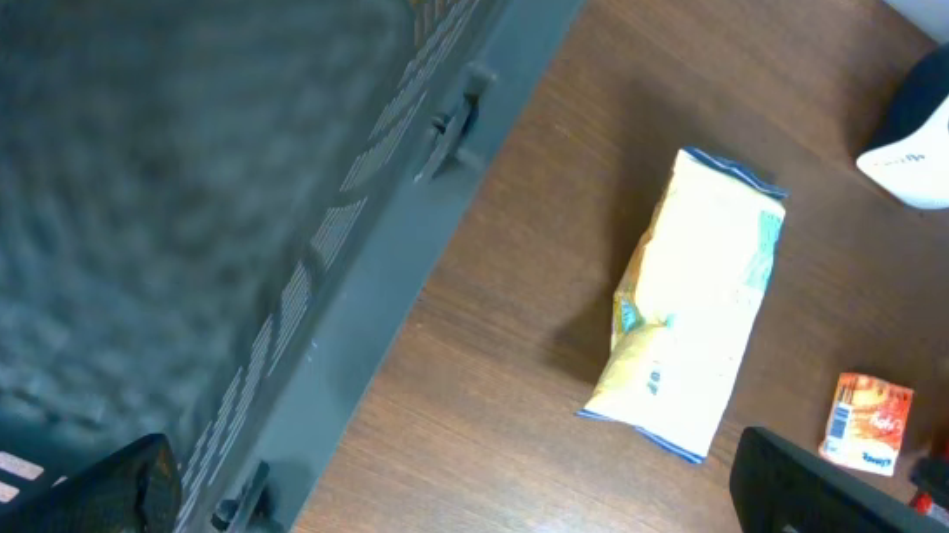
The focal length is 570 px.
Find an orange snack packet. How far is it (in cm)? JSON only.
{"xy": [866, 425], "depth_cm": 46.4}
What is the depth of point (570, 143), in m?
0.429
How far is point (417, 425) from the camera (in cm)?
41.0
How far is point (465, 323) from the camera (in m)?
0.416
